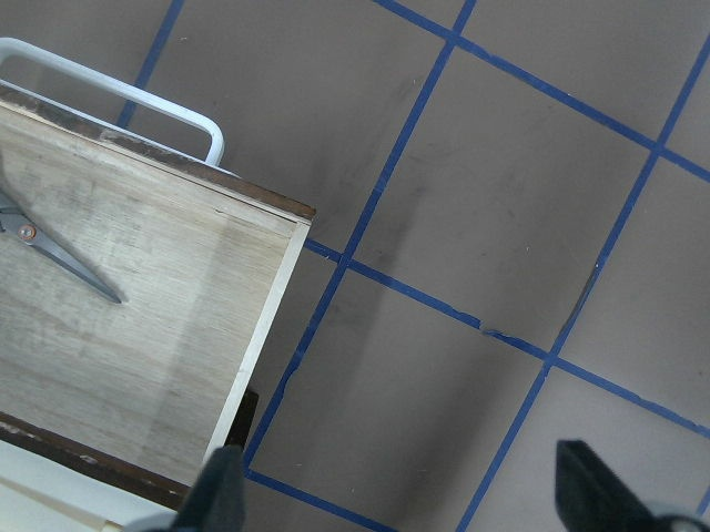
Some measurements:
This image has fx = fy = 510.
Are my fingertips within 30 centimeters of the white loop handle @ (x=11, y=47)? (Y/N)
N
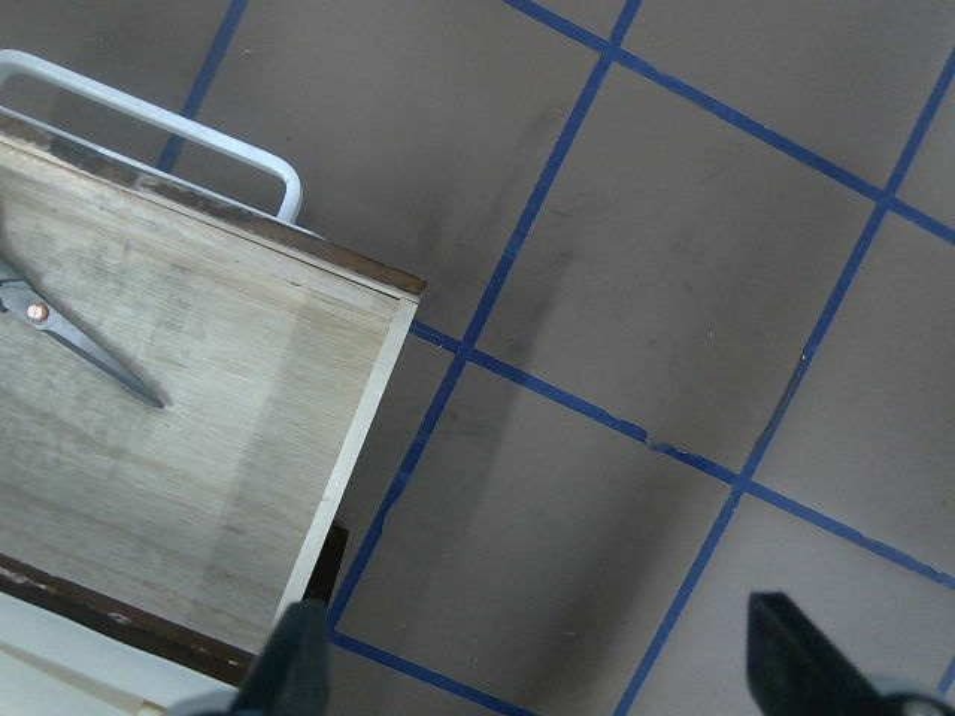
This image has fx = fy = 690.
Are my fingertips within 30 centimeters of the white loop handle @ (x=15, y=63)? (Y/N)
N
